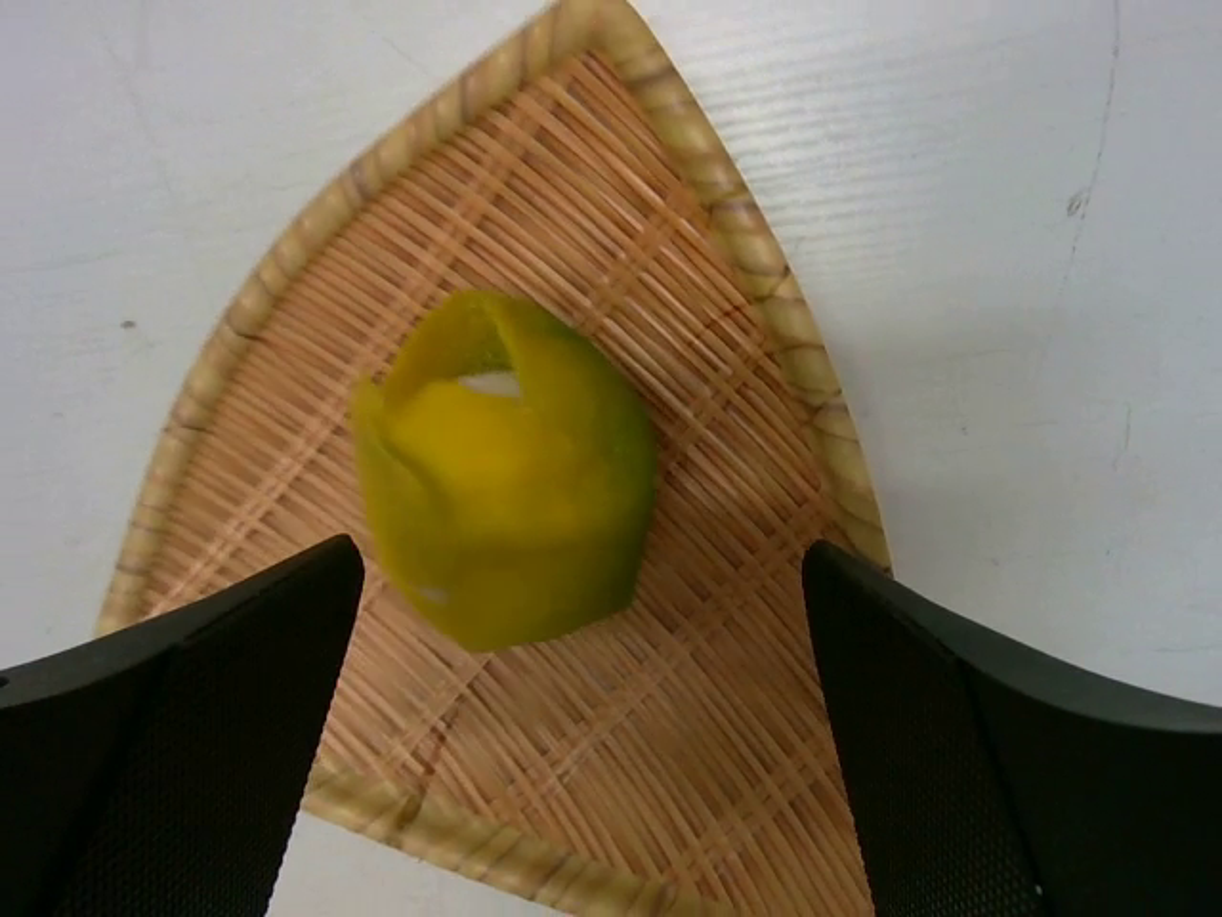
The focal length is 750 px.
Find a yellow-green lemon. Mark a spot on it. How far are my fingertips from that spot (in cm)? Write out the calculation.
Where the fingertips would meet: at (579, 553), depth ~ 14.9 cm
Yellow-green lemon: at (506, 459), depth ~ 15.1 cm
Forward = object depth - fingertip depth = 15.1 - 14.9 = 0.2 cm
Right of the fingertips ~ -1.5 cm
Down from the fingertips ~ -1.9 cm
Distance = sqrt(forward**2 + right**2 + down**2) = sqrt(0.2**2 + (-1.5)**2 + (-1.9)**2) = 2.4 cm
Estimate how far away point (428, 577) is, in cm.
15.9
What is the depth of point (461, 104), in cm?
16.3
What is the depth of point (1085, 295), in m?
0.183
